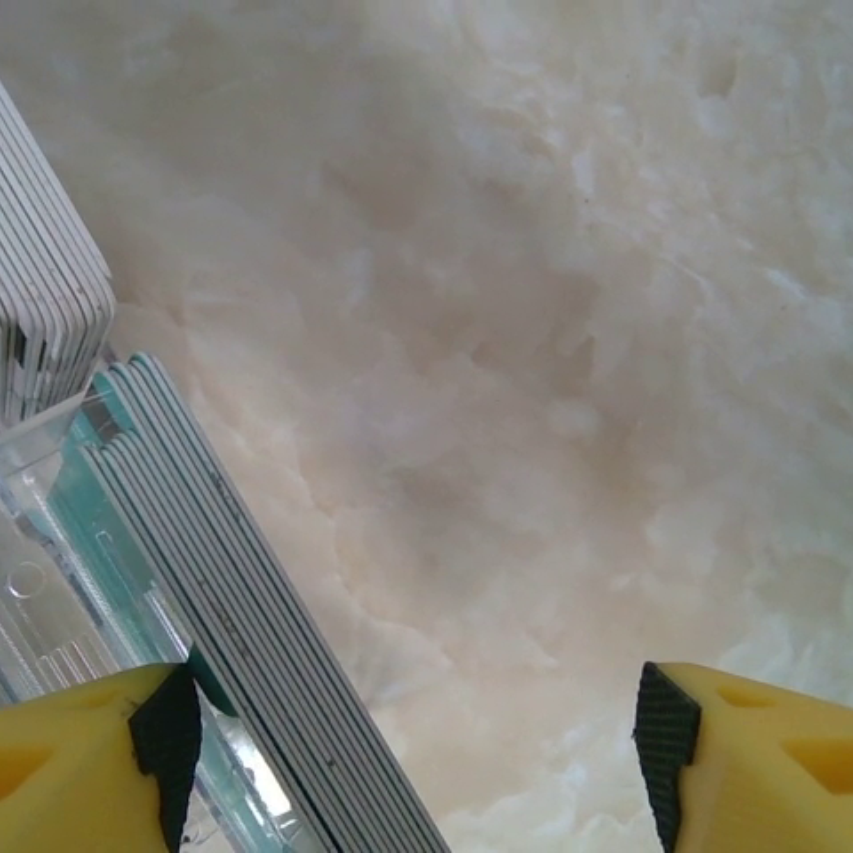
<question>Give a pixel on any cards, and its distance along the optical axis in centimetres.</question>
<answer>(230, 585), 9.1 cm</answer>
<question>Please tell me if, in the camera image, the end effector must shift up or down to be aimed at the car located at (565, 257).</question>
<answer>Not in view.</answer>
